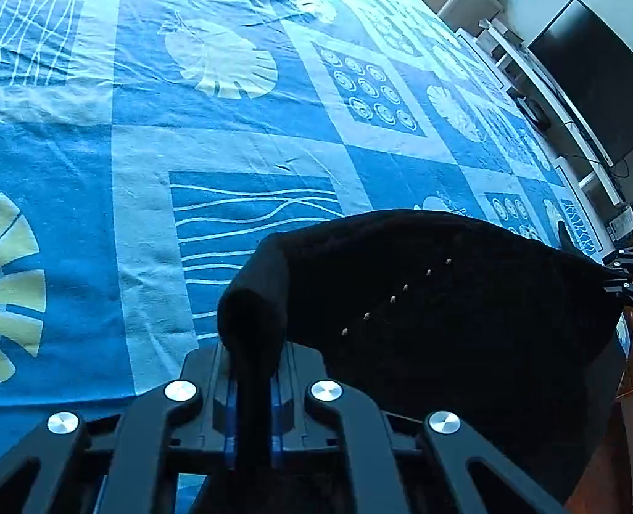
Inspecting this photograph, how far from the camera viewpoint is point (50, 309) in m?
0.160

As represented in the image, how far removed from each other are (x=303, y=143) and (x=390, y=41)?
0.468 metres

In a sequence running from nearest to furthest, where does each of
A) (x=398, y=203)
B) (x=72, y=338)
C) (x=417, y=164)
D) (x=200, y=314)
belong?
1. (x=72, y=338)
2. (x=200, y=314)
3. (x=398, y=203)
4. (x=417, y=164)

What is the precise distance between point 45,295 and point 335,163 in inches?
10.35

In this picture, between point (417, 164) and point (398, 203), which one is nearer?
point (398, 203)

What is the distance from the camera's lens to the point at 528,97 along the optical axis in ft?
5.924

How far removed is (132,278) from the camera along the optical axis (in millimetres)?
194

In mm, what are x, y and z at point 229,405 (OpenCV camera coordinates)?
(-19, 35, 81)

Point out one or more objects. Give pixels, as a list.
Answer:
- black knit pants (442, 312)

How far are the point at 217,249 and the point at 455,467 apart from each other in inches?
7.85

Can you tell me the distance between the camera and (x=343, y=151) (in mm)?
357

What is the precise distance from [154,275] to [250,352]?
0.132m

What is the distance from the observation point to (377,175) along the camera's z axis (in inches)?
14.56

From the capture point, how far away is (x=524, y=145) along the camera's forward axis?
81.5cm

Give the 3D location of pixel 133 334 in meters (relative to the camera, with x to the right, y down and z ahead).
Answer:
(-0.094, 0.043, 0.181)

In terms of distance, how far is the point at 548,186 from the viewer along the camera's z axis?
2.526ft

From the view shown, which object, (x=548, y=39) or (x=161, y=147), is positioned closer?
(x=161, y=147)

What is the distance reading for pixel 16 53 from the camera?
0.668 feet
